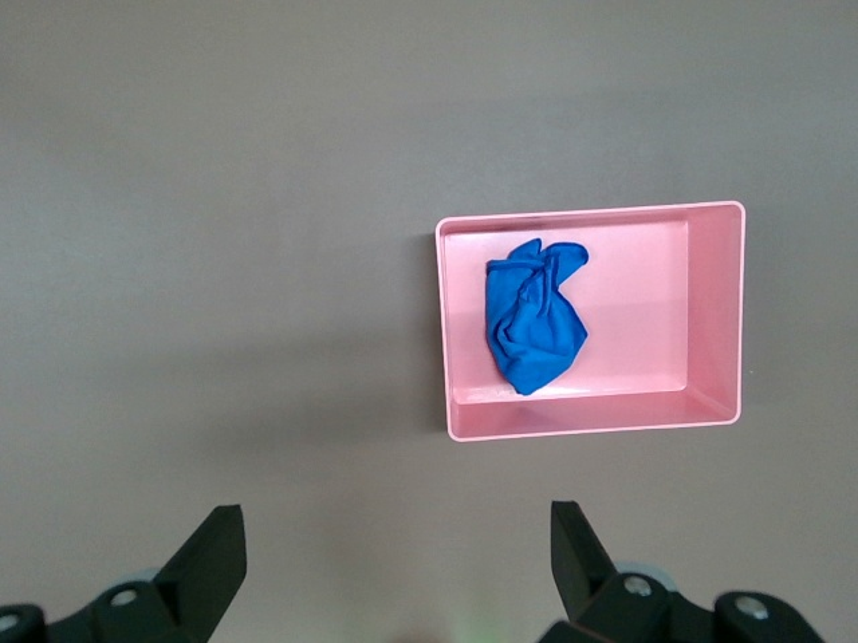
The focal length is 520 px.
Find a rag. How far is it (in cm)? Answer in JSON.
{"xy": [532, 315], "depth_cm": 62.0}
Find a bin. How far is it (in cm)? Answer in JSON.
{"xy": [711, 322], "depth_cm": 59.8}
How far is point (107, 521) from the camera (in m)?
0.691
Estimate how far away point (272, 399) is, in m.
0.663
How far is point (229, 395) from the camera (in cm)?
66.2
